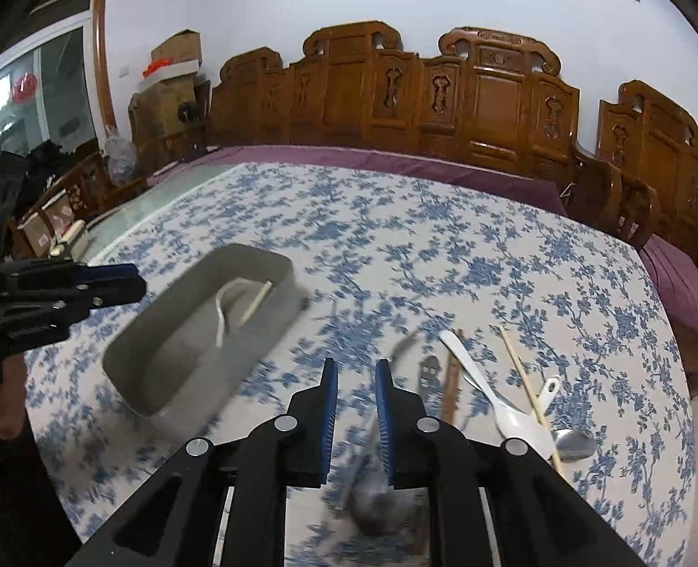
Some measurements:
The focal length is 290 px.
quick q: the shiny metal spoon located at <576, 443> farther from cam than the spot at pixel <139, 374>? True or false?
false
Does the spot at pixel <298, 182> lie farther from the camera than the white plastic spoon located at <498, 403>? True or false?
true
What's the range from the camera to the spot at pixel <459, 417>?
Roughly 8.0 inches.
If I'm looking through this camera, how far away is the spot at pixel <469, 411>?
The camera is 8.1 inches from the spot at pixel <469, 411>.
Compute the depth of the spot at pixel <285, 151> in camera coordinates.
That's 50.9 inches.
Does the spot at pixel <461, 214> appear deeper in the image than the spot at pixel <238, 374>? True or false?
true
